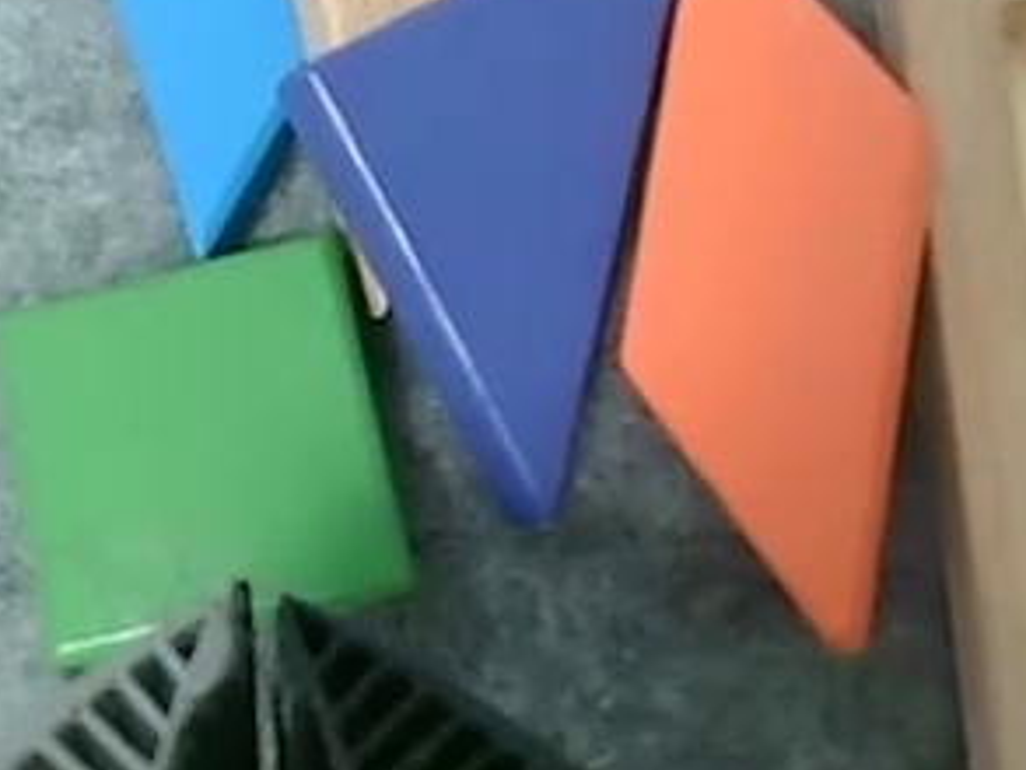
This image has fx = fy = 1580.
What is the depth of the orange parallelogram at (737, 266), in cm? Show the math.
Real size ≈ 2.5 cm
Opposite edges: (636, 252), (917, 291)
Size in pixels = √((917 - 636)² + (291 - 252)²) = 284 px
Depth = focal length × real size / size in pixels = 1580 × 2.5 / 284 = 13.9 cm
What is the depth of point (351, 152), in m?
0.140
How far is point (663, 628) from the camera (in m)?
0.149
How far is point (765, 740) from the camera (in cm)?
14.6
